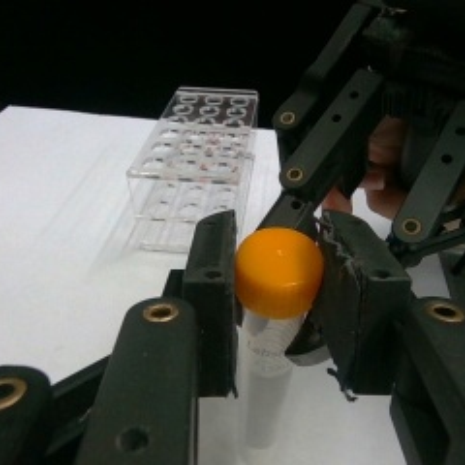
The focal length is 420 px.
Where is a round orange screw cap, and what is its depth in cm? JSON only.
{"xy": [279, 260], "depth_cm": 10.0}
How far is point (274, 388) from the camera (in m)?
0.135
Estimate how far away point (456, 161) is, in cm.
11.9
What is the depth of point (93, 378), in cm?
6.7
